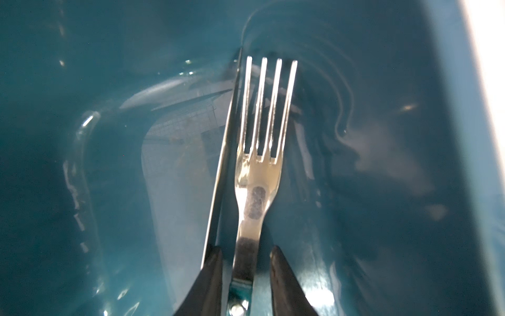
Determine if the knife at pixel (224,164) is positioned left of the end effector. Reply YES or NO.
YES
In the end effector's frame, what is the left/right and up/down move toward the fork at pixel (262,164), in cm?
The alignment correction needed for the fork at pixel (262,164) in gripper coordinates is 1 cm to the right and 4 cm up.
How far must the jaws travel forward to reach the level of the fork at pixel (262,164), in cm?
Something like 2 cm.
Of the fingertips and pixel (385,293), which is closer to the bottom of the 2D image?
Pixel (385,293) is closer to the bottom edge than the fingertips.
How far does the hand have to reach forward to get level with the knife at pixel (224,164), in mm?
The knife at pixel (224,164): 25 mm.
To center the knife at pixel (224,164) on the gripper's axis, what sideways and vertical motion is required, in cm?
You'd move 1 cm to the left and 4 cm up.
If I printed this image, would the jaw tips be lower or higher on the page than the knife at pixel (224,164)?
The jaw tips are lower in the image.
